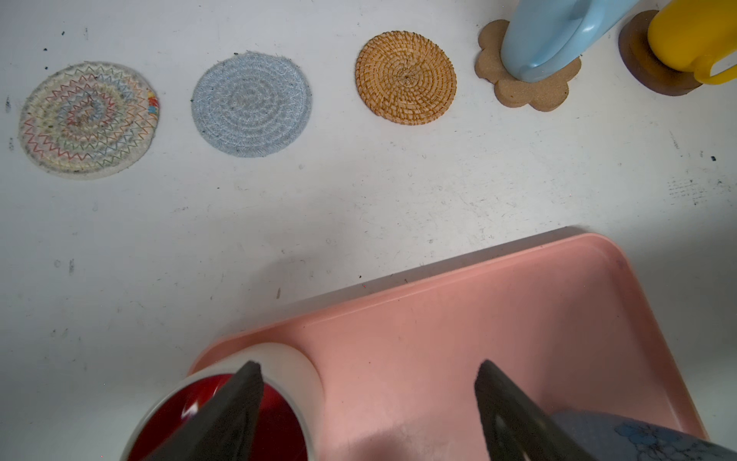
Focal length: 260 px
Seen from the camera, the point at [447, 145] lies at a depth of 26.1 centimeters.
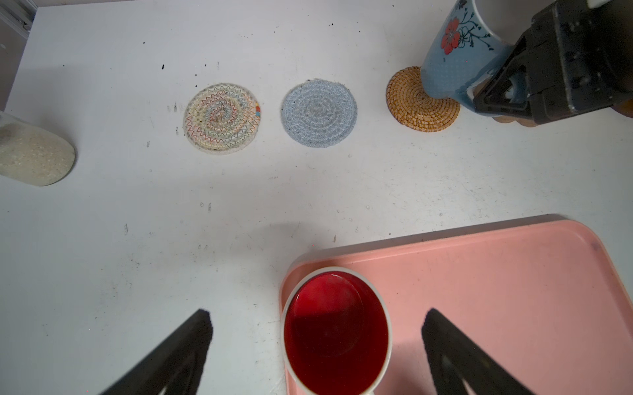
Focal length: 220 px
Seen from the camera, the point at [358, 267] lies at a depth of 25.6 centimeters.
